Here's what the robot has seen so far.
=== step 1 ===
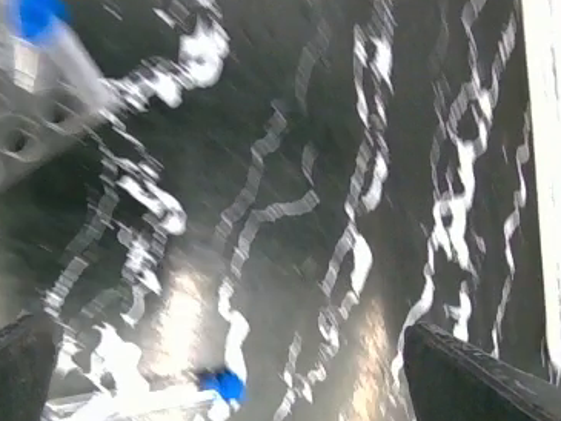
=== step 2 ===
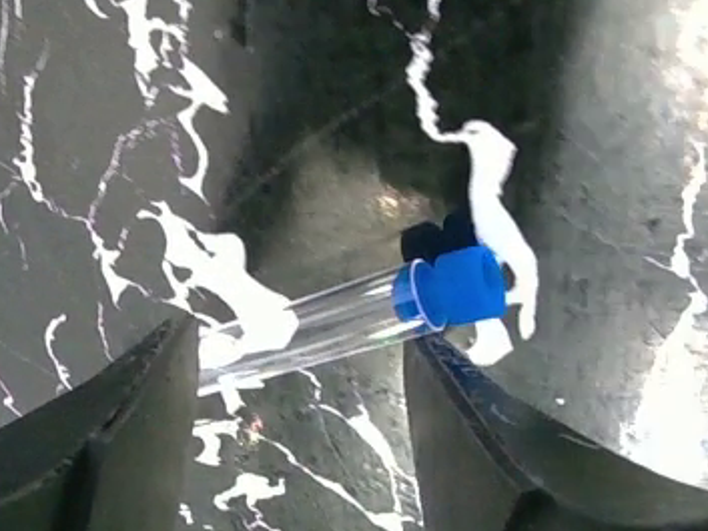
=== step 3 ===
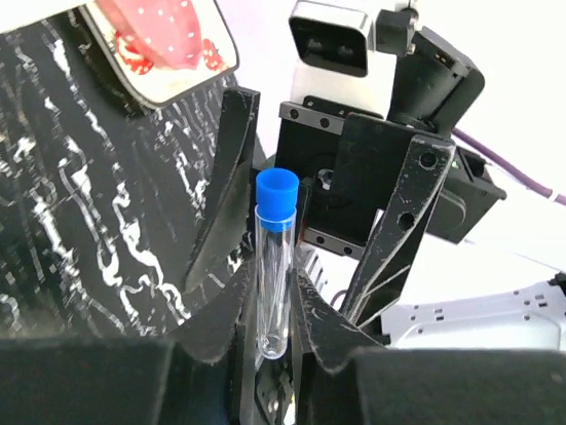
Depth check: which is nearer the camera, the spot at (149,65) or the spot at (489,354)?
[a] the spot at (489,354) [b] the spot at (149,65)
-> a
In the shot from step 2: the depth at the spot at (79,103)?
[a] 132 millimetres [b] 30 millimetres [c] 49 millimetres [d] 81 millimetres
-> a
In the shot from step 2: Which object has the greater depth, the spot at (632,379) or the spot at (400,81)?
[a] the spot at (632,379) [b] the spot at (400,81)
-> a
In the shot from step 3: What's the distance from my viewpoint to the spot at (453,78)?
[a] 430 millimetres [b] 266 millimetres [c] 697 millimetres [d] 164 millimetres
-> b
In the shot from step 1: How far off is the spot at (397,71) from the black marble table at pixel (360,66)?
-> 21 millimetres
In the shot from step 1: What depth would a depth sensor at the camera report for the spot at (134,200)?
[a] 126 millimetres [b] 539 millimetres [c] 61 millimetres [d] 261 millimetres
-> d
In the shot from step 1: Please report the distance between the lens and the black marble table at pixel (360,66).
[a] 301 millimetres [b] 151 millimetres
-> a
